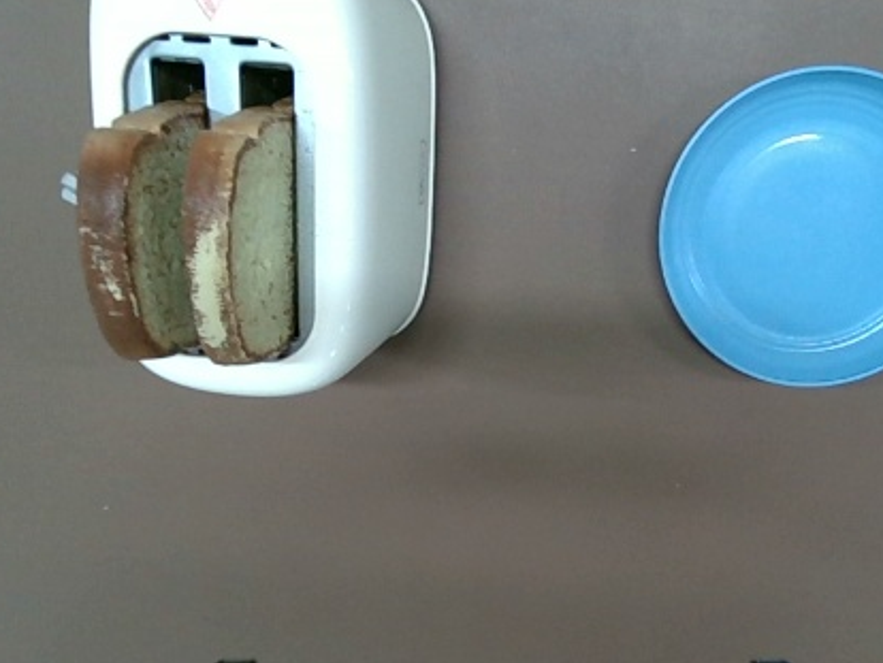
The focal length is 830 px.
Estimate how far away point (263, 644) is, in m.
0.65
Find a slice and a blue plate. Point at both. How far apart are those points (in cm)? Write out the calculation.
Slice: pixel (133, 165), depth ≈ 32.3 cm
Blue plate: pixel (824, 205), depth ≈ 52.4 cm
Difference in the image plane ≈ 33.7 cm
Depth difference = 52.4 − 32.3 = 20.1 cm
Distance = √(difference in the image plane² + depth difference²) = √(33.7² + 20.1²) = 39.2 cm
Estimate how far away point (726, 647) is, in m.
0.62
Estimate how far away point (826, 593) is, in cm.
60.5
